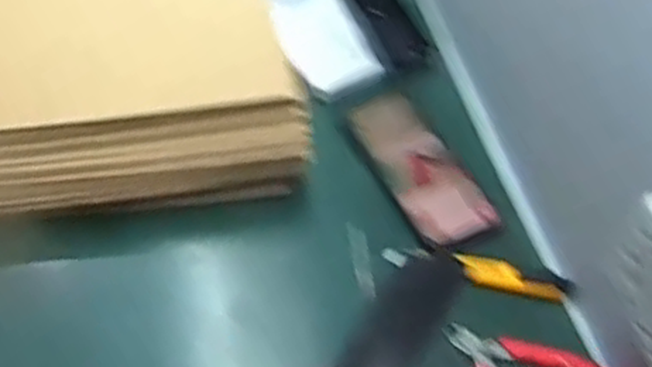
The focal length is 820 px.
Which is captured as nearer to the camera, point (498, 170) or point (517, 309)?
point (517, 309)

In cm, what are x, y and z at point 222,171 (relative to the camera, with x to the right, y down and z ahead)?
(-8.6, -1.1, 67.1)

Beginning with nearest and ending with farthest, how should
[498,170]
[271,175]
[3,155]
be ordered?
[3,155] → [271,175] → [498,170]

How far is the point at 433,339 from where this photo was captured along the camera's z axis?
660mm

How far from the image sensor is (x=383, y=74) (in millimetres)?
789

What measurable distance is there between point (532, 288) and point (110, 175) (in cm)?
35.0

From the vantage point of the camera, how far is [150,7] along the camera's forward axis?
723mm

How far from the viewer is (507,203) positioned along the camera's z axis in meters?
0.742

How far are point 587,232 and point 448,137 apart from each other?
158mm

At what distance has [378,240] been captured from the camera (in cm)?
70.1

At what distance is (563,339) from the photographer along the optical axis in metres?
0.669

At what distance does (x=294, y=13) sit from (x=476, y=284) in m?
0.321

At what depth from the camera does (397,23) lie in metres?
0.833

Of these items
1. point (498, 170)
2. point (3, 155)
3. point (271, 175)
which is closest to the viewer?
point (3, 155)

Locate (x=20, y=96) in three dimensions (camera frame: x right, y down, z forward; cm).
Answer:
(-26.9, -7.6, 69.8)

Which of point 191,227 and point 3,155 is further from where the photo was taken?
point 191,227

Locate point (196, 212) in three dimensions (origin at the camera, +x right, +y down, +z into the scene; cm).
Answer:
(-11.1, 2.4, 69.4)

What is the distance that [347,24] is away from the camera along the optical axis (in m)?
0.826

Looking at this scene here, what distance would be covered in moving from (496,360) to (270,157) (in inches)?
9.18

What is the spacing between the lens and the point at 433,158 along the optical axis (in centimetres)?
74.8

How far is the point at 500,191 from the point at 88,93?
37.6cm

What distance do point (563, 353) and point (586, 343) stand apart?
0.030 metres

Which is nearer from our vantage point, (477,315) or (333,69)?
(477,315)
